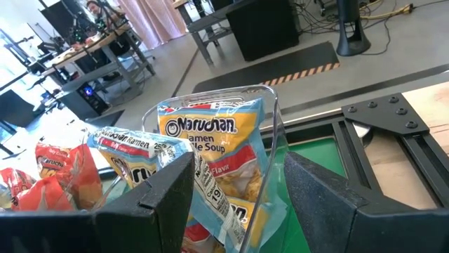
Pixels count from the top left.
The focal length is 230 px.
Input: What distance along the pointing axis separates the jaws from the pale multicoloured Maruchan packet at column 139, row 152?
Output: 3.8 centimetres.
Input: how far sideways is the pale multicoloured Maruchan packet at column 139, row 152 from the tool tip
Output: 6.6 centimetres to the left.
